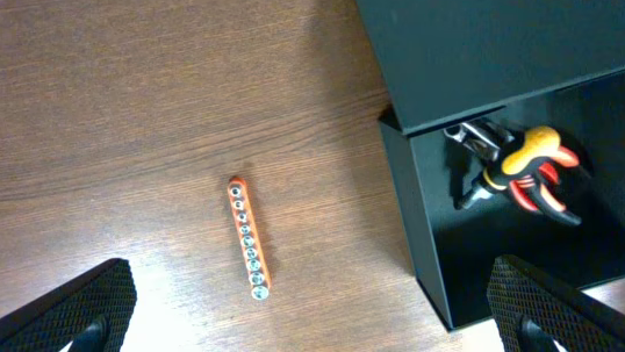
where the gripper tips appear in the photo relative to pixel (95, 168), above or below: below
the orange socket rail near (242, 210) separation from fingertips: 26.9 centimeters
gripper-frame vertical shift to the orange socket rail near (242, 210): down 14.0 centimeters
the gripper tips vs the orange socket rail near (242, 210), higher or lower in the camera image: lower
